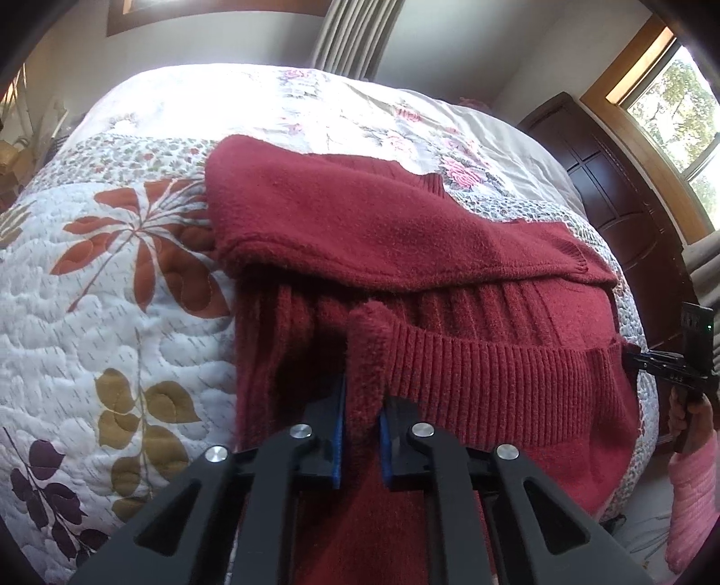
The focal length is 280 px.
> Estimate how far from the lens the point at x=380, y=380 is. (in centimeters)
10.0
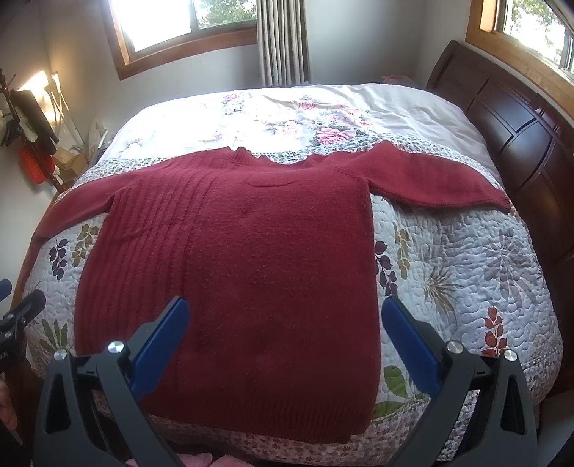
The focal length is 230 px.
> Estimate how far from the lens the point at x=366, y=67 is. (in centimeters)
143.6
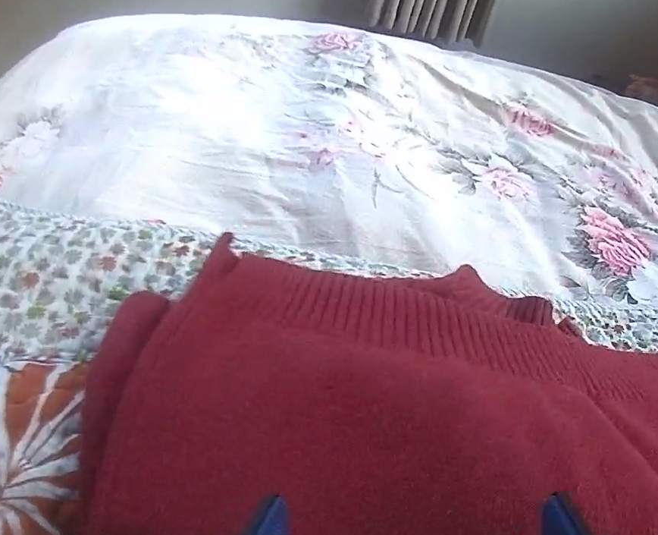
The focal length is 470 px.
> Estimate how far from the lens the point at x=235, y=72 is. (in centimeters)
81.4
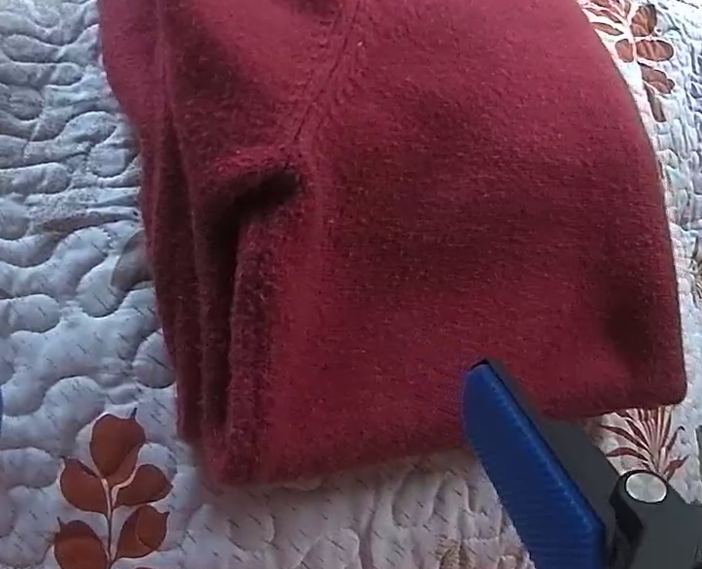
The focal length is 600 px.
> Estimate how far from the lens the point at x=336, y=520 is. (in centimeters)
22.9
